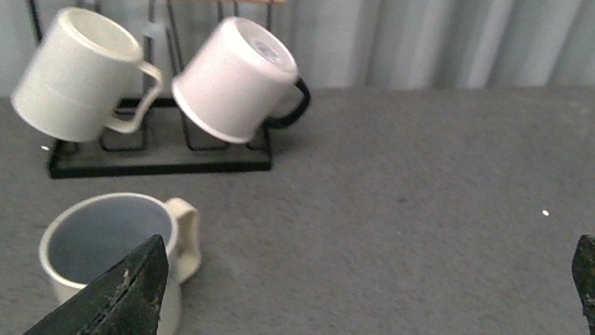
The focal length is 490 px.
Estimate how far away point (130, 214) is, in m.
0.359
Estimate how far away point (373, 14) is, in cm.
68.8
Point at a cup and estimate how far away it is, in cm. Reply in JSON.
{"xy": [79, 72], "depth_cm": 41.4}
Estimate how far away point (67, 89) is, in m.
0.420
